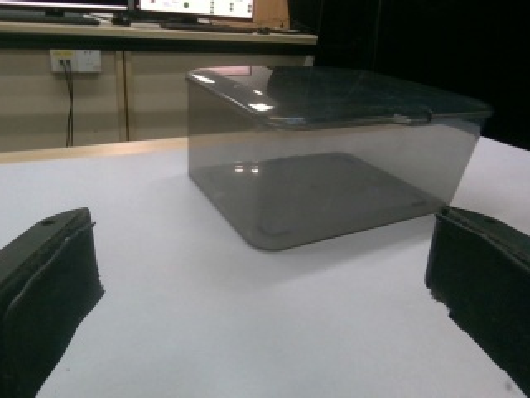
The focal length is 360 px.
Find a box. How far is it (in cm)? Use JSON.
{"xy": [332, 148], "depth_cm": 24.0}
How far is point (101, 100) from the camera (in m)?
1.421
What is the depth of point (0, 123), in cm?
129.0
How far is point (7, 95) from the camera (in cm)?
125.7
